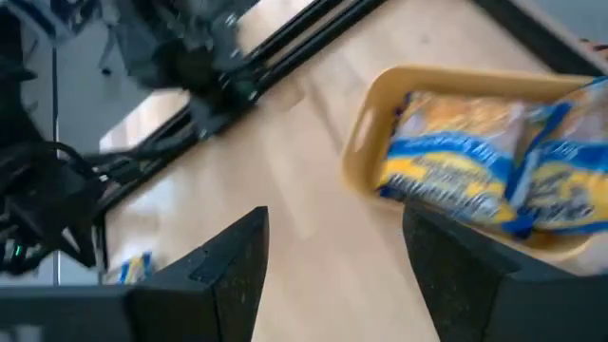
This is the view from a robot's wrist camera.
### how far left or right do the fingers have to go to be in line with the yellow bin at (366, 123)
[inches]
Right 2.2 inches.

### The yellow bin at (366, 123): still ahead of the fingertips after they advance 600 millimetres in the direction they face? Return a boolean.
False

